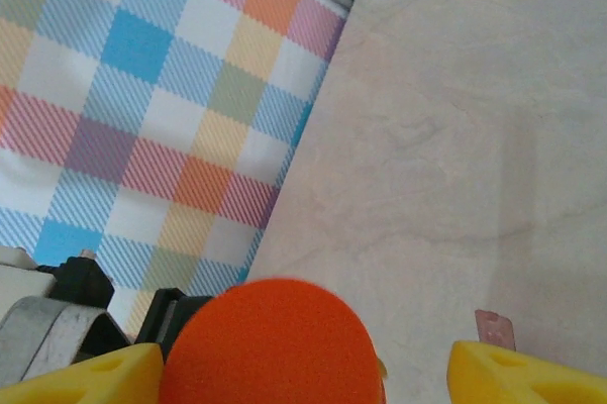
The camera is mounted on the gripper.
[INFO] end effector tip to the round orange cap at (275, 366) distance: 0.8 centimeters
